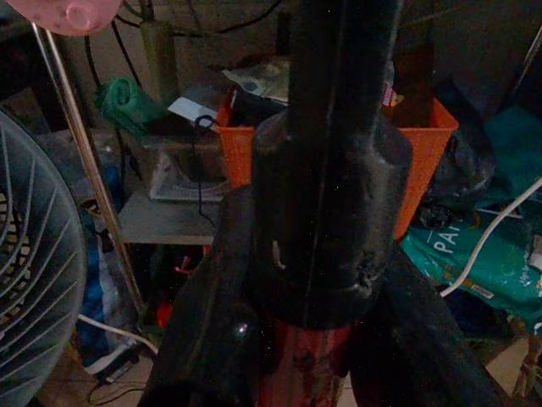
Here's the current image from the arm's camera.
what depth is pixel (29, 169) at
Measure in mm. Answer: 225 mm
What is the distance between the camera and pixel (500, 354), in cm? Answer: 69.7 cm
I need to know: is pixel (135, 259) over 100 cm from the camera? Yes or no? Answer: No
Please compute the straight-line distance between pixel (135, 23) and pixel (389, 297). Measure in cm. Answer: 76.7 cm
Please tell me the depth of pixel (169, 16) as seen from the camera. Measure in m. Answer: 0.692 m
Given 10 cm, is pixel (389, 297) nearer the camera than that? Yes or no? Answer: Yes
